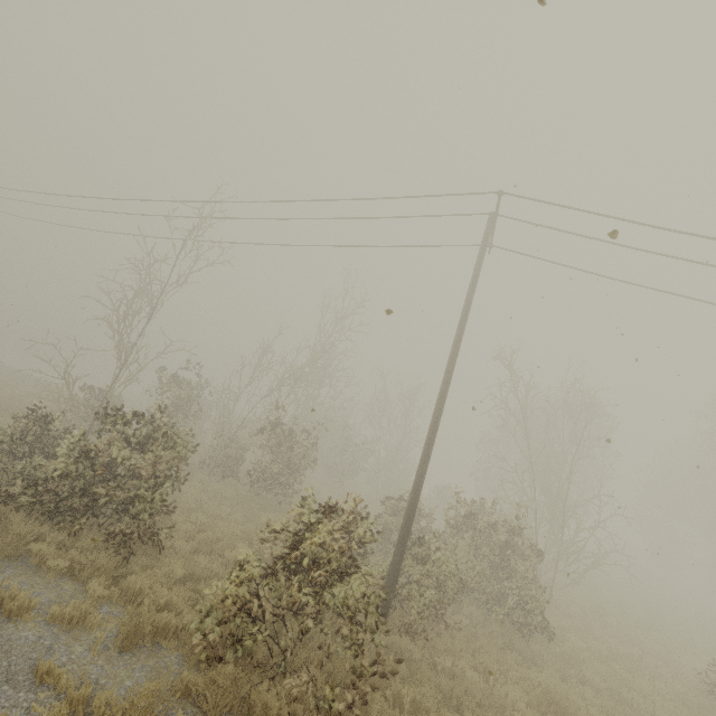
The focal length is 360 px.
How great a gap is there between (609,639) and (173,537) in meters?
15.1

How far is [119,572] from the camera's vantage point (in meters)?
7.34

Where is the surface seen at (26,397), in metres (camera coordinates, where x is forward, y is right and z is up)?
(20.84, -19.31, -2.31)

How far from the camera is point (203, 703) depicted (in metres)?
4.93

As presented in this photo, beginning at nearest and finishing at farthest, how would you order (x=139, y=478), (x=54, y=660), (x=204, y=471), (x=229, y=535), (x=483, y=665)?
1. (x=54, y=660)
2. (x=483, y=665)
3. (x=139, y=478)
4. (x=229, y=535)
5. (x=204, y=471)

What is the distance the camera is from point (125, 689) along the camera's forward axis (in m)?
5.03

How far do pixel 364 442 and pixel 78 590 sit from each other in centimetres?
2058

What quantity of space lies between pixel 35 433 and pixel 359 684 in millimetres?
10405

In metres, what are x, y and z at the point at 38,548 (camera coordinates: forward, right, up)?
(7.08, -6.32, -3.77)

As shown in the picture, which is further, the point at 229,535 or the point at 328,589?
the point at 229,535

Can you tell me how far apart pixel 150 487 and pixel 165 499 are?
435 mm

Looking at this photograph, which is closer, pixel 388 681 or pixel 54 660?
pixel 54 660

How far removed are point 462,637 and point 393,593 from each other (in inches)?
79.2

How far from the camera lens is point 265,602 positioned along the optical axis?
19.6 feet

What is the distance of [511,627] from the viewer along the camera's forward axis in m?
10.7

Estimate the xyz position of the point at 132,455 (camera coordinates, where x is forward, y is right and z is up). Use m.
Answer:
(8.30, -5.23, -2.27)

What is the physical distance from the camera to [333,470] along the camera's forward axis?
26.2m

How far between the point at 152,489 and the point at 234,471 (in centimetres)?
956

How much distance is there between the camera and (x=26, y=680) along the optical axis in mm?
4691

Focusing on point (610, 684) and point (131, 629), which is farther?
point (610, 684)

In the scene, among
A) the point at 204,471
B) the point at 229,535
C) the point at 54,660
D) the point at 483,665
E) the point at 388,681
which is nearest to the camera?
the point at 54,660

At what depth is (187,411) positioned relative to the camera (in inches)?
781

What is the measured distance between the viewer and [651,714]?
9086 mm
